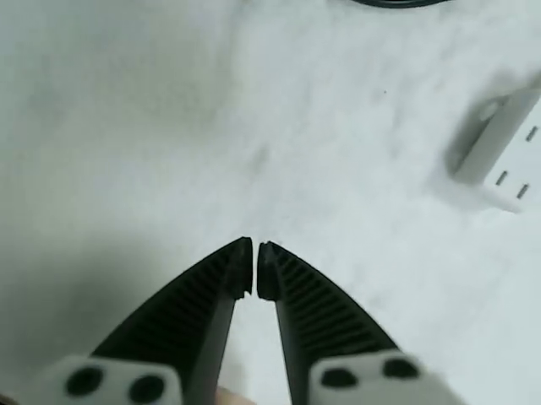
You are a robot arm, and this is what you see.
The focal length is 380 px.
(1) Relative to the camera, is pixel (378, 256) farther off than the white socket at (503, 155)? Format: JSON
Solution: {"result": true}
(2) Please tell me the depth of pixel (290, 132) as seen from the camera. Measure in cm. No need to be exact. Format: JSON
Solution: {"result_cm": 18}
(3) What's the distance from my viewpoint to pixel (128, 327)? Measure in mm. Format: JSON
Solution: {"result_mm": 90}
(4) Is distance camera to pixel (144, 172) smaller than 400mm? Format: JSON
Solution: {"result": true}
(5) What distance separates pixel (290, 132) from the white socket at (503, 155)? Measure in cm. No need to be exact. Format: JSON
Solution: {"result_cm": 9}
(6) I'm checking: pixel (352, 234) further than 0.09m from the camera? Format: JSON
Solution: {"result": true}
